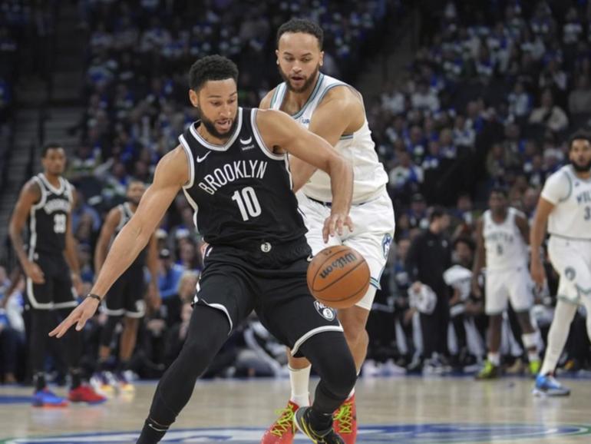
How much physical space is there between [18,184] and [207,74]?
110 ft

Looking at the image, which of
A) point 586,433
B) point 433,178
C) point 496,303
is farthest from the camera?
point 433,178

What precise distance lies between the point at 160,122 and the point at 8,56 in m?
7.64

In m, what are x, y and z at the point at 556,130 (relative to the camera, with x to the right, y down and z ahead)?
(3.89, -1.37, 33.28)

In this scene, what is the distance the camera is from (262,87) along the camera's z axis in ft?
137

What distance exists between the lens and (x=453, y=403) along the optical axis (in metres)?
17.8

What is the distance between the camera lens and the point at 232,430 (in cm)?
1380

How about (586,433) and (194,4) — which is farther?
(194,4)

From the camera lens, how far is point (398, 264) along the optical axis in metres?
29.5

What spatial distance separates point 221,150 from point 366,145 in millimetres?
1852

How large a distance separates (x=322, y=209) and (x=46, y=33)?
38.5 m

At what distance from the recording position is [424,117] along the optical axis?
36.1 m

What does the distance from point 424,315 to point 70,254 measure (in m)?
8.87

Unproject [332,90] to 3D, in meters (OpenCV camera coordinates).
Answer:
(0.18, -0.65, 10.94)

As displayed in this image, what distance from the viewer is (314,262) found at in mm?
9266

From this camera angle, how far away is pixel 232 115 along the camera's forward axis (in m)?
9.58

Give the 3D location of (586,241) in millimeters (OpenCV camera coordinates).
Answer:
(2444, 164, 18687)

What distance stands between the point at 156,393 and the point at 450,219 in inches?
884

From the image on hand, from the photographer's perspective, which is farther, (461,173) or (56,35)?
(56,35)

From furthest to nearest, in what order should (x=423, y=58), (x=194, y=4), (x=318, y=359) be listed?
(x=194, y=4) > (x=423, y=58) > (x=318, y=359)

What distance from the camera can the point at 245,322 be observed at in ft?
87.8

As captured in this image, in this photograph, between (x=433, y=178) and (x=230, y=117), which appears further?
(x=433, y=178)

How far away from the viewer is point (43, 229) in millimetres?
19187
